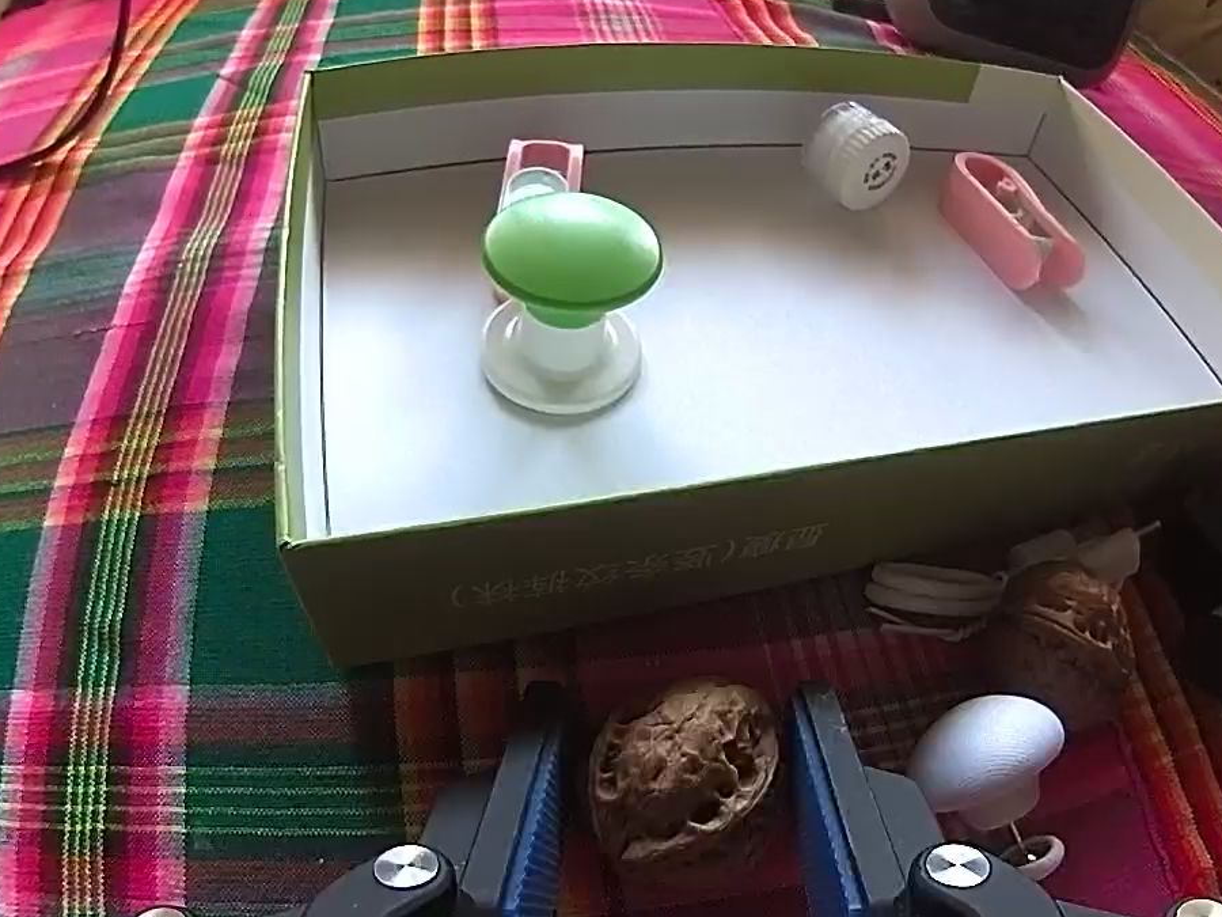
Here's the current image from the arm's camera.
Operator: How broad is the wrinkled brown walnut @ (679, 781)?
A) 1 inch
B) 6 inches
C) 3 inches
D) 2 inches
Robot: A
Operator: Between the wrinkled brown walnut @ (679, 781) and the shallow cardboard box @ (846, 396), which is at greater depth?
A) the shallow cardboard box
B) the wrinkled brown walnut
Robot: A
